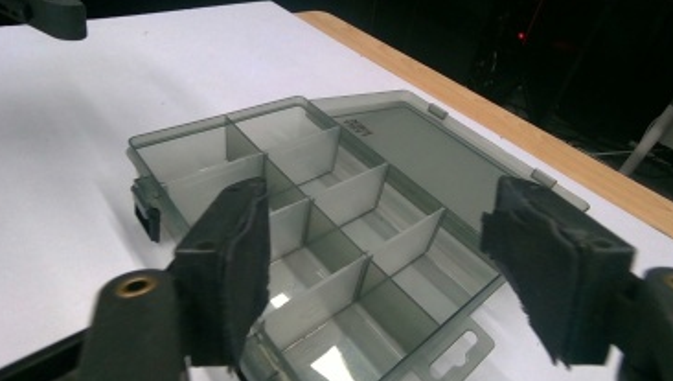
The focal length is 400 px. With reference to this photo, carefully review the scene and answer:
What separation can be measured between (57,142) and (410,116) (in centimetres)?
28.9

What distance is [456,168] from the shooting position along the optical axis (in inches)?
13.02

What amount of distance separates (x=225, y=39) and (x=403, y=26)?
1.19 meters

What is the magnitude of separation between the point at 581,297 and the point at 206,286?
0.208 feet

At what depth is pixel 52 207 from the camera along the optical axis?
0.814ft

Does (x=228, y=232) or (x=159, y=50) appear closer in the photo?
(x=228, y=232)

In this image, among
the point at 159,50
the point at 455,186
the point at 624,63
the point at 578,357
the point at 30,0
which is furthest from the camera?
the point at 624,63

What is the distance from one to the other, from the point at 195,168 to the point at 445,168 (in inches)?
7.66

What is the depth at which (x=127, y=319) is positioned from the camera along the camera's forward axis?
58 mm

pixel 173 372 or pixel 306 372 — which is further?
pixel 306 372

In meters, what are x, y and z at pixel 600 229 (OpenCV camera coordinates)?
(0.048, 0.007, 0.072)

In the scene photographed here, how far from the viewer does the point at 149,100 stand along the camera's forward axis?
1.144 ft

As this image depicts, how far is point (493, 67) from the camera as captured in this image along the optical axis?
1.75 meters

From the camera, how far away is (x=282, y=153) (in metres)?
0.26

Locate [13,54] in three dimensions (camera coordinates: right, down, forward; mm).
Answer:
(-299, -126, 371)

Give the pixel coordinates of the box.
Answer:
(326, 207)

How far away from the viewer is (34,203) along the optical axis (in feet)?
0.81

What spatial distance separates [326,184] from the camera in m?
0.30
